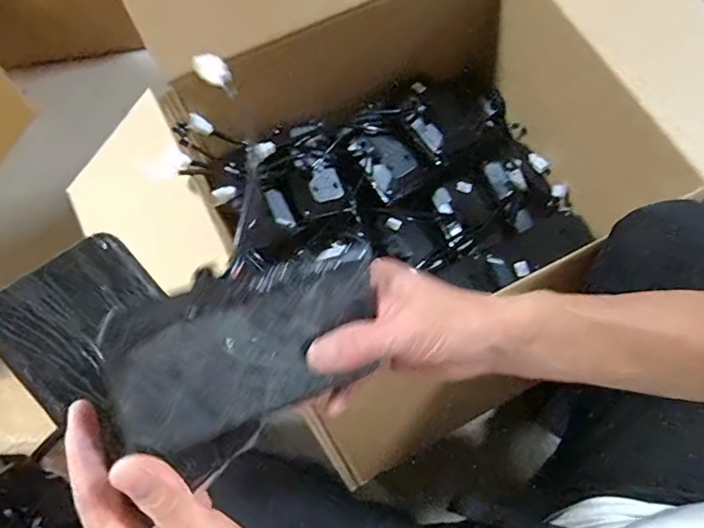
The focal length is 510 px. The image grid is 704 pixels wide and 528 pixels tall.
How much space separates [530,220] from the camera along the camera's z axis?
0.808 m

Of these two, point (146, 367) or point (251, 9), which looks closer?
point (146, 367)

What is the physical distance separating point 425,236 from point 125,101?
2.493 feet

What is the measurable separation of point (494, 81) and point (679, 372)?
0.596 m

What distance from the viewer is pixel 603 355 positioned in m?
0.365

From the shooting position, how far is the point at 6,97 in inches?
40.96

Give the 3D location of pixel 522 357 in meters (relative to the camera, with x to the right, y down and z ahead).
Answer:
(0.119, 0.065, 0.354)

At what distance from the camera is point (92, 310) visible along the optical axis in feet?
0.995

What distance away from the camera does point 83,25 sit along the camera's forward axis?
1.008 metres

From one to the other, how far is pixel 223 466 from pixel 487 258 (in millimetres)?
569

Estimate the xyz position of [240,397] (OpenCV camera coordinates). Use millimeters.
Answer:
(-67, 79, 302)

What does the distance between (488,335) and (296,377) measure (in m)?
0.126

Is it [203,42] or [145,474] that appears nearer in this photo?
[145,474]

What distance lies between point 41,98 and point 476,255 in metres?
0.958

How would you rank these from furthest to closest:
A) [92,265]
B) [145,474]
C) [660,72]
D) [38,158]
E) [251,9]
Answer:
[38,158]
[251,9]
[660,72]
[92,265]
[145,474]

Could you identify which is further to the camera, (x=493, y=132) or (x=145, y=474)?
(x=493, y=132)

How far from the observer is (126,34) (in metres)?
1.032

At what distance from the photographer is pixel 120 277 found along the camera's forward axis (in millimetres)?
313

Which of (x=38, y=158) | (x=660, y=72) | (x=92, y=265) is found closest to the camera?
(x=92, y=265)

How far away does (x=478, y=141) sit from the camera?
0.837m

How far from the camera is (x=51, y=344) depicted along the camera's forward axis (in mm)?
292

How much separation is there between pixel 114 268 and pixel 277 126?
1.703 ft

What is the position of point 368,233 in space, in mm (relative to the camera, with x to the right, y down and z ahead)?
(27, -48, 798)
